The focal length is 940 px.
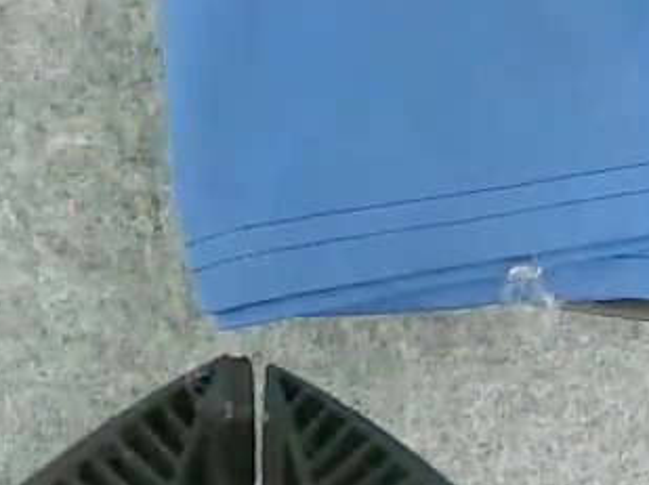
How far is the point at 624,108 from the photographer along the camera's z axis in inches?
9.09

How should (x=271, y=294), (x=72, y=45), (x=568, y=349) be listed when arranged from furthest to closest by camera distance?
(x=568, y=349), (x=72, y=45), (x=271, y=294)

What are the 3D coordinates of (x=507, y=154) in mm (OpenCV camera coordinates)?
(44, -21, 228)

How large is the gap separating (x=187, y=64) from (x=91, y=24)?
4.6 cm

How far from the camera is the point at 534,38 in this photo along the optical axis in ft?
0.75

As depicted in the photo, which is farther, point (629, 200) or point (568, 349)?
point (568, 349)

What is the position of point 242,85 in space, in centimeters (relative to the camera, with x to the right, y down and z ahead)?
(-1.9, -3.6, 21.8)

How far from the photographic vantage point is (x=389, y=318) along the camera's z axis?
0.27 meters

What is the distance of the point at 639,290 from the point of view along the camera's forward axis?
24.3 centimetres

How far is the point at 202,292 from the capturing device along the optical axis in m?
0.21

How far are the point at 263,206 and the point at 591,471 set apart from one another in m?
0.15

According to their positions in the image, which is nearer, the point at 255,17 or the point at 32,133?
the point at 255,17

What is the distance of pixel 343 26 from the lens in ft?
0.74

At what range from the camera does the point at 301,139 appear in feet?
0.72

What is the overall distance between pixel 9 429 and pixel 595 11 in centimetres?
18.7

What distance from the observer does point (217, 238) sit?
0.21 metres

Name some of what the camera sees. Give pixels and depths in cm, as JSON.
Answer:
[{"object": "blue shirt", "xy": [448, 3], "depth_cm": 22.9}]

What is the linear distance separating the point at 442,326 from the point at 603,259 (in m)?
0.06
